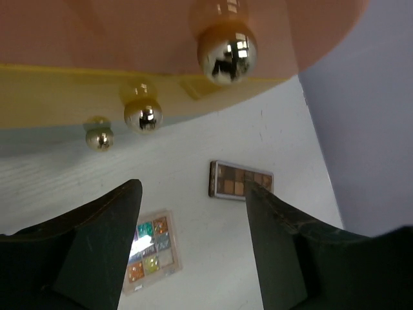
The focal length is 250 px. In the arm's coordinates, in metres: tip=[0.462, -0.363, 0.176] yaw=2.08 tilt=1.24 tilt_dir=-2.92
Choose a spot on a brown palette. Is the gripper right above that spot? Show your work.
Brown palette: at (240, 180)
Spot straight below the gripper: (106, 201)
Offset right in the image ≈ 0.193 m
Offset up in the image ≈ 0.039 m
Image right, in the arm's axes = (cos(yaw), sin(yaw)) = (cos(2.08), sin(2.08)) = (-0.487, 0.873)
Image up, in the arm's axes = (-sin(yaw), cos(yaw)) = (-0.873, -0.487)
Move = offset right × image right + offset up × image up = 0.193 × (-0.487, 0.873) + 0.039 × (-0.873, -0.487) = (-0.128, 0.149) m
New position = tip + move = (0.462, -0.363) + (-0.128, 0.149) = (0.334, -0.214) m
Length of the move = √((-0.128)² + 0.149²) = 0.196 m
Lined up (within 0.02 m)? 0.196 ≥ 0.02, so no
